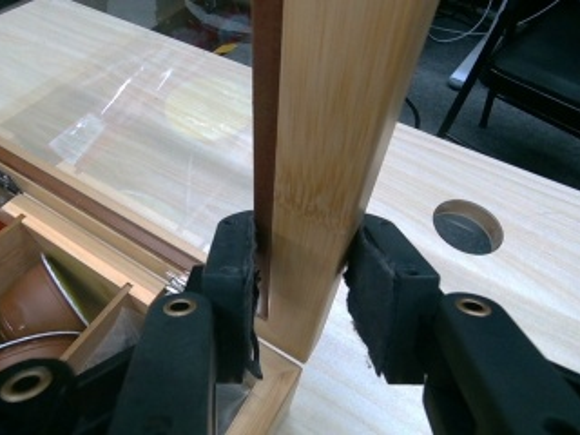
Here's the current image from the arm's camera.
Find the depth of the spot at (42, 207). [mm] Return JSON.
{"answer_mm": 185}
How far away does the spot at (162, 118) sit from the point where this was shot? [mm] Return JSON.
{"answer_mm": 342}
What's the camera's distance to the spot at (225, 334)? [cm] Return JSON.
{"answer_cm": 7.4}
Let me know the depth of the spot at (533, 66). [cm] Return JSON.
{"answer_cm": 83.2}
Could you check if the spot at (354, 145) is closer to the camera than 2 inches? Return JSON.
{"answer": false}
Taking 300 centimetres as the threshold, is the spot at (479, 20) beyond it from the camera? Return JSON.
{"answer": false}
